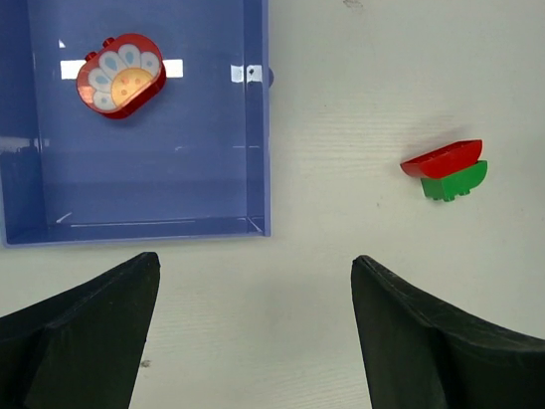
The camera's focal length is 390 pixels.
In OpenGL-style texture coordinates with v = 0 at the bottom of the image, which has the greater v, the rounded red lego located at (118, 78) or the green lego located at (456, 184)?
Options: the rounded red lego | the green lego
the rounded red lego
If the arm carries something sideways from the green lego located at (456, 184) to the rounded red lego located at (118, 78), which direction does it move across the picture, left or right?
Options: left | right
left
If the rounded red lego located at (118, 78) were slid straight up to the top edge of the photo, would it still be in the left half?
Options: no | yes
yes
